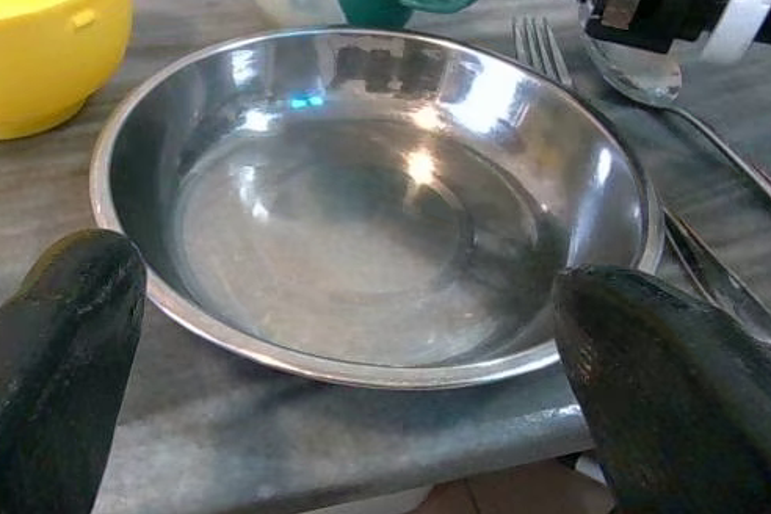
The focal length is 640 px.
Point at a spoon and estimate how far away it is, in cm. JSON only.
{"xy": [644, 77], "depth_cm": 26.7}
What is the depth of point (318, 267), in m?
0.20
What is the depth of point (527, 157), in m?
0.22
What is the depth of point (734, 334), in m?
0.07
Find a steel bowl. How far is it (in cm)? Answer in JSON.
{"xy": [353, 206], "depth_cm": 21.7}
